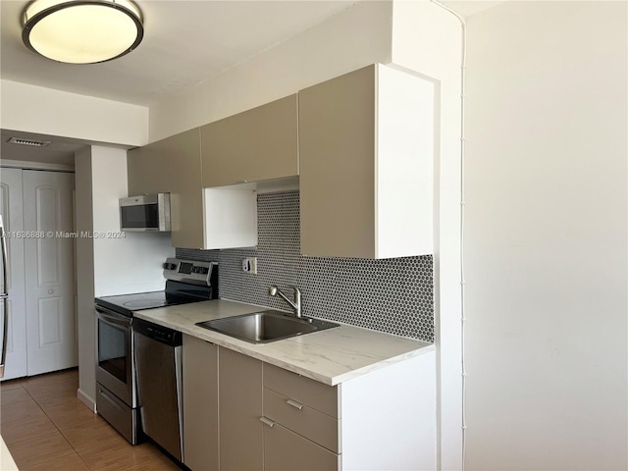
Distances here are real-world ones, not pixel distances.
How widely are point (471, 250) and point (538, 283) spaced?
318 mm

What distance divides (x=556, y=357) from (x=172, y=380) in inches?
76.2

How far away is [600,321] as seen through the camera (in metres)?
1.66

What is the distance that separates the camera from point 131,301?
125 inches

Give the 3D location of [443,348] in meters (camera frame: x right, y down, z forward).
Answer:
(0.57, 0.50, 1.96)

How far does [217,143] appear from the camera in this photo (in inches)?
99.9

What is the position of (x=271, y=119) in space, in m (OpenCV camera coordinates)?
(-0.21, -0.57, 2.17)

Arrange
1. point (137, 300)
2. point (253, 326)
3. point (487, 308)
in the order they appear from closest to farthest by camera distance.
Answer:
1. point (487, 308)
2. point (253, 326)
3. point (137, 300)

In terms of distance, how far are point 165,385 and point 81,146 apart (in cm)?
198

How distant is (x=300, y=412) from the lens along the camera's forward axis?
1.72 meters

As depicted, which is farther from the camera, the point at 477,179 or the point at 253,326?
the point at 253,326

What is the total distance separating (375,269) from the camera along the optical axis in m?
2.21

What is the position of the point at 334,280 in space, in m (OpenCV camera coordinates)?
(0.11, 0.25, 2.42)

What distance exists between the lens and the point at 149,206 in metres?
3.10

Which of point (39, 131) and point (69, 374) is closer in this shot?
point (39, 131)

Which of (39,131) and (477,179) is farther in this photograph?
(39,131)

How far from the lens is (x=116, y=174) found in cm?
343

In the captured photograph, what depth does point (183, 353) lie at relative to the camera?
2443mm

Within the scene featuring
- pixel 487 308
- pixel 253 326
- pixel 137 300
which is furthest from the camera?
pixel 137 300

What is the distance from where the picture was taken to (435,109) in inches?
76.4

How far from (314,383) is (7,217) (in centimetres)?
383

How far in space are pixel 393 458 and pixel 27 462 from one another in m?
2.31

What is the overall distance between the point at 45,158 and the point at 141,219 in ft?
5.10
